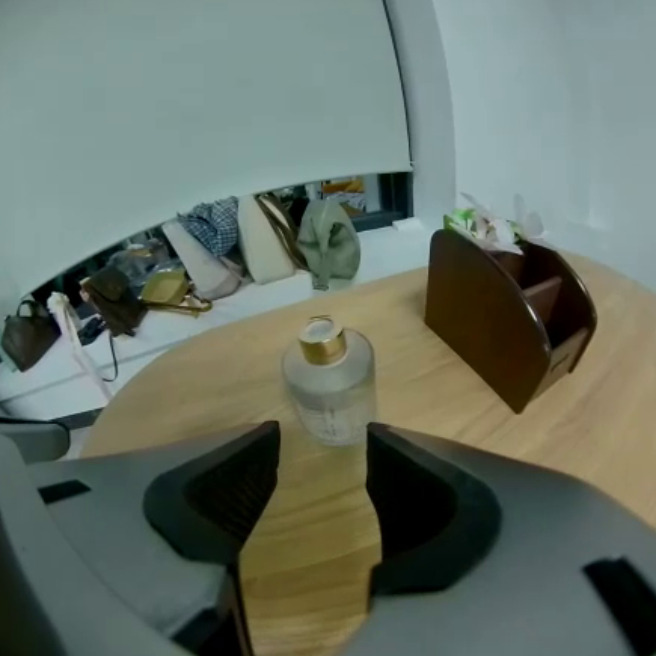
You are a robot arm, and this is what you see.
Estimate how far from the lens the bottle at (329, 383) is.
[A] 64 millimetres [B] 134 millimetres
B
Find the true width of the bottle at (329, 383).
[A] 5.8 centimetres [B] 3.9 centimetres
A
